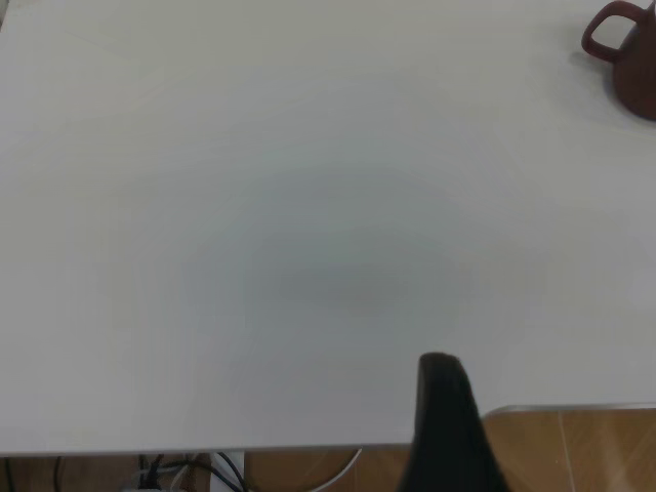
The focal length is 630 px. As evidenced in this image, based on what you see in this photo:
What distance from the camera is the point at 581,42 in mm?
585

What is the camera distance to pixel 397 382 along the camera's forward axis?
0.111 metres

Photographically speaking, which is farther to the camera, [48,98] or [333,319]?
[48,98]

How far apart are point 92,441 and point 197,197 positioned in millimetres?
209

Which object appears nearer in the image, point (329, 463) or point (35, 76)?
point (35, 76)

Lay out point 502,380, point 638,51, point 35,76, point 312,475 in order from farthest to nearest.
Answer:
point 312,475, point 35,76, point 638,51, point 502,380

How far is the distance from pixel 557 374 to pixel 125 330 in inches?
12.98

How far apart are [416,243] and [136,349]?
23.6cm

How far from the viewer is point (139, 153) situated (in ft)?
1.823

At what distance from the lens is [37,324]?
0.489 m

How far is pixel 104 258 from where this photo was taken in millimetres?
513

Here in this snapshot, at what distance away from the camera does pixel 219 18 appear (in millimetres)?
623

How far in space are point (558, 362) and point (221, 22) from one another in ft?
1.448

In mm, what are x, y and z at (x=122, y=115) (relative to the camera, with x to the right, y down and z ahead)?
(-192, -125, 573)

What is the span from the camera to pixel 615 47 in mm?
604

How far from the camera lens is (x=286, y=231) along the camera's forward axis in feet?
1.720

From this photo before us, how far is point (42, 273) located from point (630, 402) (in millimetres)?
463

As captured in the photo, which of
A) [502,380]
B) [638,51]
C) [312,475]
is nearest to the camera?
[502,380]

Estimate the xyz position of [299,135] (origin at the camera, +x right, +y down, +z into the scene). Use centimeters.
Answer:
(-3.2, -10.6, 56.4)

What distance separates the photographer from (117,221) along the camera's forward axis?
0.527 metres

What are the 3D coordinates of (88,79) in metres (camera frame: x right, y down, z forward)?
(-0.229, -0.163, 0.591)

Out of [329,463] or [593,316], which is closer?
[593,316]

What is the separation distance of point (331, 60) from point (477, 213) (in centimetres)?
20.7
